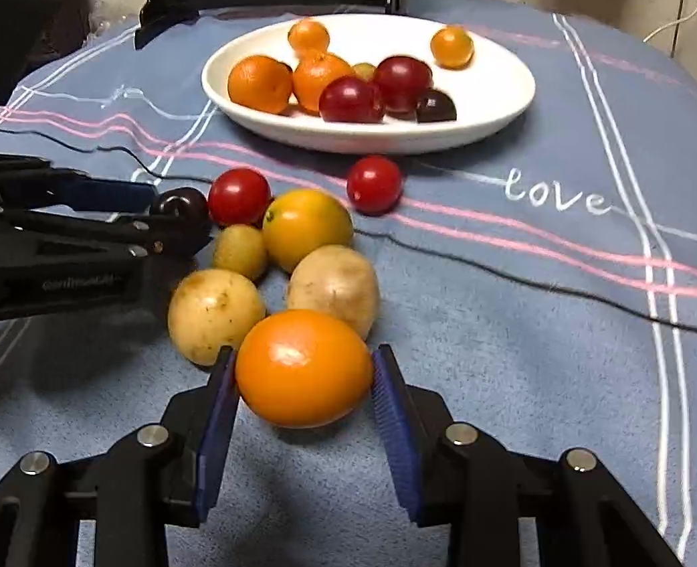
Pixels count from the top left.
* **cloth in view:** Yes.
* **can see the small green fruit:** Yes.
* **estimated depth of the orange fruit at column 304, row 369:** 0.102 m.
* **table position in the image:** column 548, row 419
